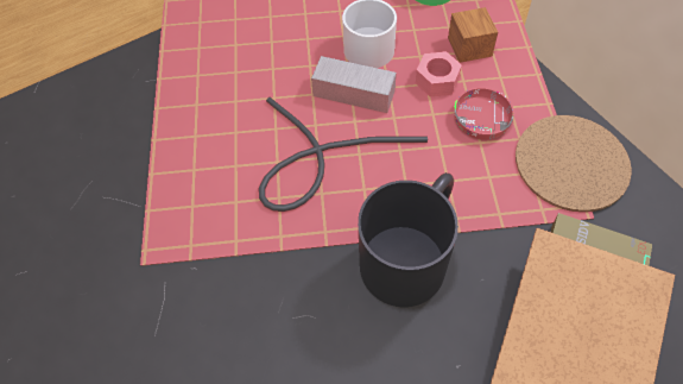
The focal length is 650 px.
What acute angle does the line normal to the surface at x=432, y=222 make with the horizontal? 1 deg
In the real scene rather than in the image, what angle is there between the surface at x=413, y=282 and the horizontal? 89 deg
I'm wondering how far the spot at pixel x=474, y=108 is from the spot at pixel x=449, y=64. 5.1 centimetres
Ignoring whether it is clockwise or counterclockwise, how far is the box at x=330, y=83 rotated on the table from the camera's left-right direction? 17 deg
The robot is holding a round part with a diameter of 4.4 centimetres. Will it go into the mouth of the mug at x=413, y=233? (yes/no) yes
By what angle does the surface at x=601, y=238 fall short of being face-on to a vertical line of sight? 0 deg
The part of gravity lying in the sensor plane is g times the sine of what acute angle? 30 deg
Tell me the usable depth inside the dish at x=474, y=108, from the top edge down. 1.0 centimetres
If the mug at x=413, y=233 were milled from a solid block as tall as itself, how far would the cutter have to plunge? 7.1 centimetres
